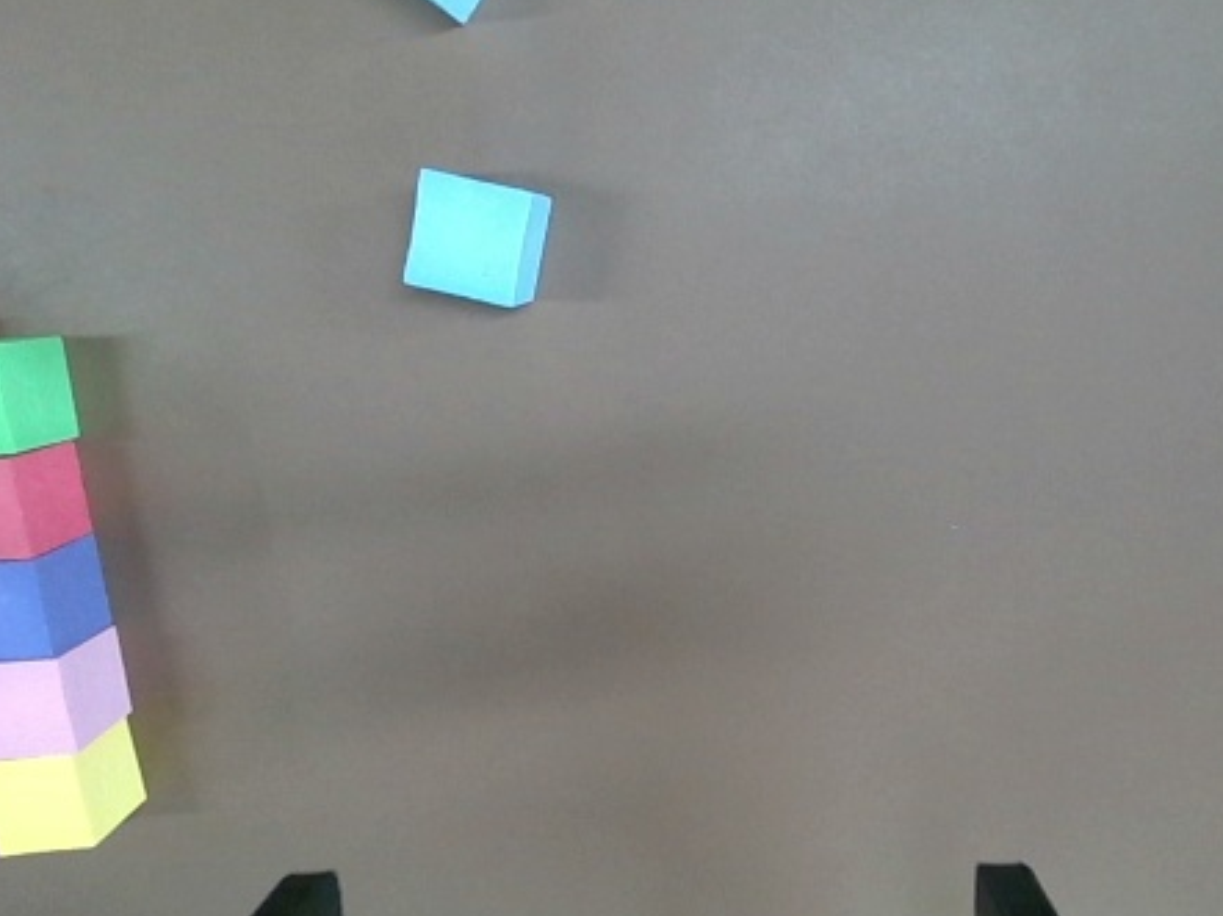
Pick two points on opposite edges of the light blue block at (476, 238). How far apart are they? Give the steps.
Actual size ≈ 6.0 cm
Opposite edges: (465, 296), (488, 182)
Apparent size = sqrt((488 - 465)^2 + (296 - 182)^2) = 116 px
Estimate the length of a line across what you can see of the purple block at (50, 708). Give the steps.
Actual size ≈ 5.9 cm
Opposite edges: (39, 660), (62, 754)
Apparent size = sqrt((62 - 39)^2 + (754 - 660)^2) = 97 px
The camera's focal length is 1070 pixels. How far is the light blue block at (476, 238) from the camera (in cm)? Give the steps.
Depth = focal length * actual size / apparent size = 1070 * 6.0 / 116 = 55.3 cm
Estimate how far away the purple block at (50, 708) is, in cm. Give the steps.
Depth = focal length * actual size / apparent size = 1070 * 5.9 / 97 = 65.1 cm
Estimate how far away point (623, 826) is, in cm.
70.1
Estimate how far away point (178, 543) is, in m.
0.661
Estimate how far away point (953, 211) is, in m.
0.613
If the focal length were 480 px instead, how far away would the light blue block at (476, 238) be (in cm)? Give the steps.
Depth = focal length * actual size / apparent size = 480 * 6.0 / 116 = 24.8 cm
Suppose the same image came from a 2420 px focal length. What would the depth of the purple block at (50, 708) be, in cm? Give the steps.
Depth = focal length * actual size / apparent size = 2420 * 5.9 / 97 = 147.2 cm
